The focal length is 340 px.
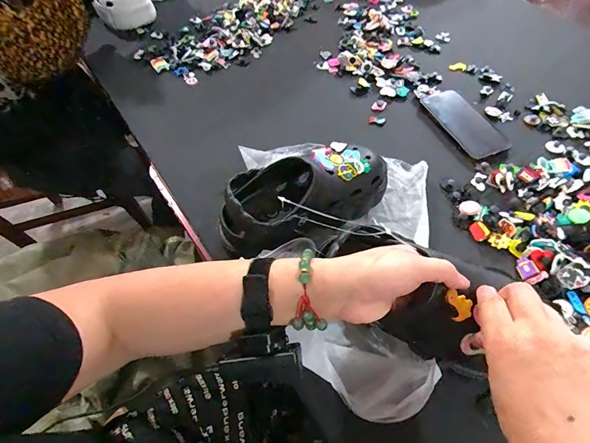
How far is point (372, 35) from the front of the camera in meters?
0.73

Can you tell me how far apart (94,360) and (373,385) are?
26.9cm

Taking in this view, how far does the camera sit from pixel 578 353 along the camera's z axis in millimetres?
224

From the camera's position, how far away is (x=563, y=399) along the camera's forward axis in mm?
208

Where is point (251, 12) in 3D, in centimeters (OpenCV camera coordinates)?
(-10.1, -48.3, 77.5)

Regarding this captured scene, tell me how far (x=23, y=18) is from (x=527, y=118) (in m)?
0.90

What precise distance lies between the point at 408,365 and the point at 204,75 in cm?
62.8

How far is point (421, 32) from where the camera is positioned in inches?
28.43

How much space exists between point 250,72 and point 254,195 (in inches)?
15.09

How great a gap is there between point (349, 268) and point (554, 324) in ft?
0.50

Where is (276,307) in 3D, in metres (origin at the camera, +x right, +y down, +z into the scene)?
(-0.016, 0.075, 0.290)

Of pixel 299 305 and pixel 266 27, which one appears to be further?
pixel 266 27

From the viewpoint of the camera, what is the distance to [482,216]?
18.47 inches

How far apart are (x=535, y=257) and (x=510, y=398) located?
0.864 feet

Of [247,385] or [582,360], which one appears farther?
[247,385]

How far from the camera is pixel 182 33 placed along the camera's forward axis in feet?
2.53

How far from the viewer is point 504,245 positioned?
1.468ft

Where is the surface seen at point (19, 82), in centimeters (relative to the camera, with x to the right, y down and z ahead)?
(-58.2, -29.5, 71.0)

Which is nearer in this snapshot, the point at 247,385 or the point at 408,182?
the point at 408,182

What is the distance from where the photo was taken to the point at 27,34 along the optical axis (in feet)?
2.06

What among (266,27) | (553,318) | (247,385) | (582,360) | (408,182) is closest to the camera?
(582,360)

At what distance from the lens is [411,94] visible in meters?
0.63

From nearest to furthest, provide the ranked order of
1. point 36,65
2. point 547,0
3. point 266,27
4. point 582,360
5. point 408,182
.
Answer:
point 582,360 < point 408,182 < point 36,65 < point 266,27 < point 547,0
